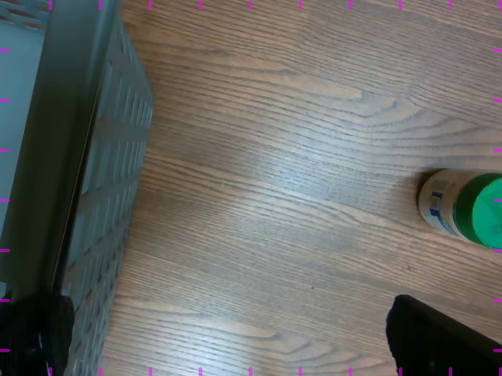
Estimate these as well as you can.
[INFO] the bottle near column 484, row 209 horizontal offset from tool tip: right 0.220 metres
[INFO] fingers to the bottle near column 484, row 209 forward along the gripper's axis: 0.179 metres
